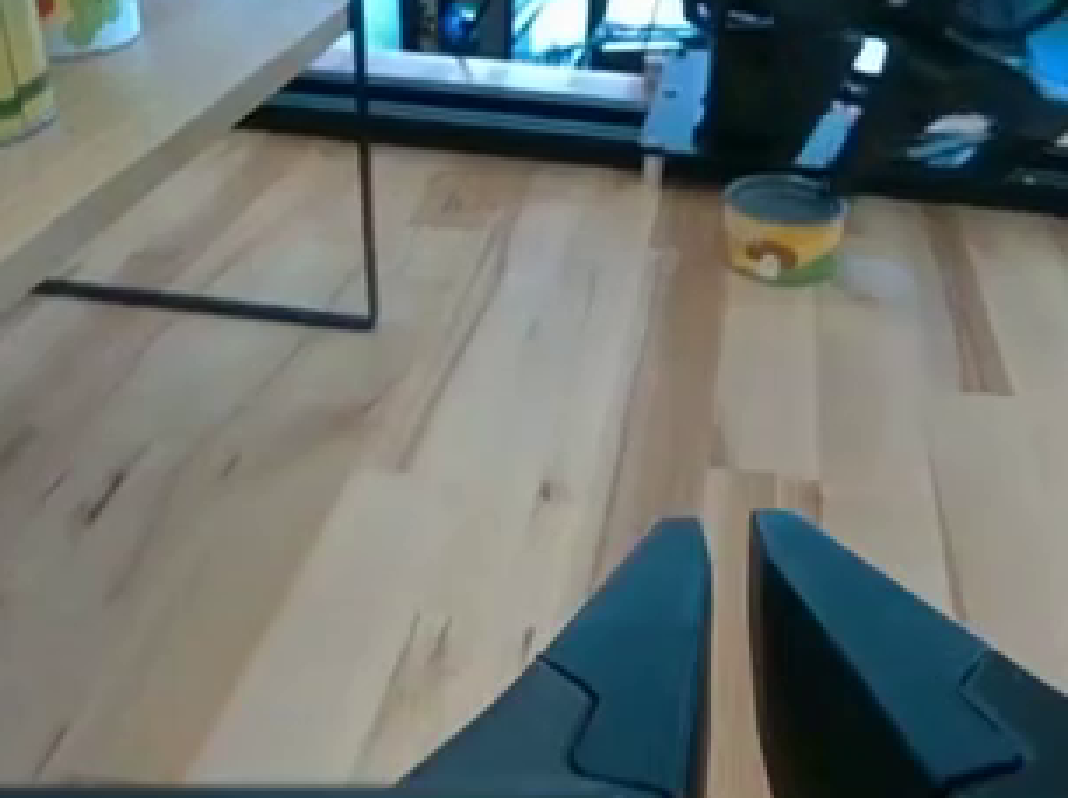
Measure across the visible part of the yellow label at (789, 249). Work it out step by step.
Physical size ≈ 5.3 cm
Edge pixels: (725, 241), (829, 255)
Size in pixels = √((829 - 725)² + (255 - 241)²) = 105 px
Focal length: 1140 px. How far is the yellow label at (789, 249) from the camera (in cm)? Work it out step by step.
Depth = focal length × physical size / size in pixels = 1140 × 5.3 / 105 = 57.5 cm
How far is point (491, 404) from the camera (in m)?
0.472
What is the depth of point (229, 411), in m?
0.453
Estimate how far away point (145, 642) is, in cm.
34.7
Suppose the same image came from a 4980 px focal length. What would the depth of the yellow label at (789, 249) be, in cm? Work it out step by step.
Depth = focal length × physical size / size in pixels = 4980 × 5.3 / 105 = 251.4 cm
